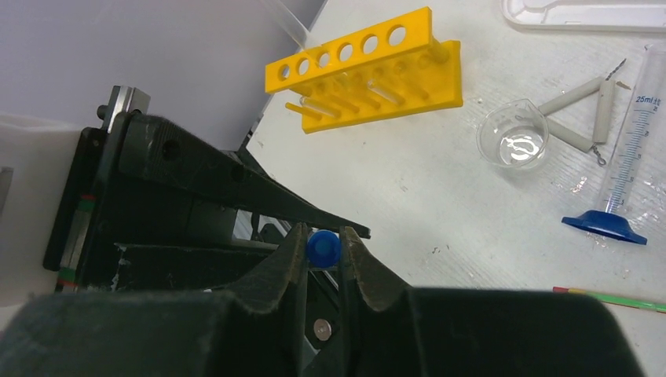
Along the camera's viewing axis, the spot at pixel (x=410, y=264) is forty-two centimetres out.
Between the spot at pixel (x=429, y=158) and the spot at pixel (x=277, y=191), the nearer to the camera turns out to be the spot at pixel (x=277, y=191).
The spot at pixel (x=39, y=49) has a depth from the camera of thirty-eight centimetres.
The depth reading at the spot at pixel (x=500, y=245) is thirty-six centimetres.
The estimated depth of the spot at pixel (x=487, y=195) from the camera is thirty-seven centimetres.
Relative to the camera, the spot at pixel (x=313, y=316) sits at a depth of forty-eight centimetres.
